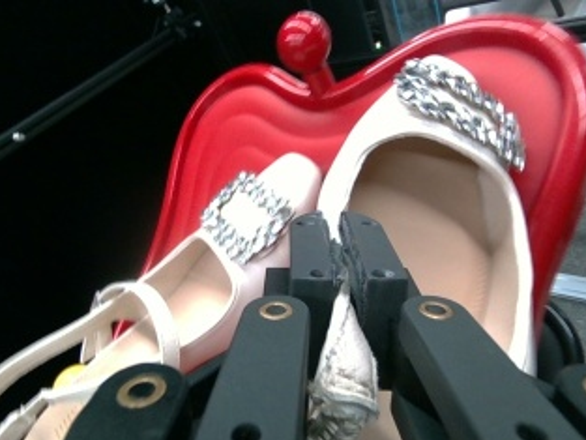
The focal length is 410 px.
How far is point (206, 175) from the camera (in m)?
0.319
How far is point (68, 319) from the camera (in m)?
1.125
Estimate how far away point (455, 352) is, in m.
0.063
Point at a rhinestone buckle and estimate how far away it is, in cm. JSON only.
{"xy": [242, 240], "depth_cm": 21.0}
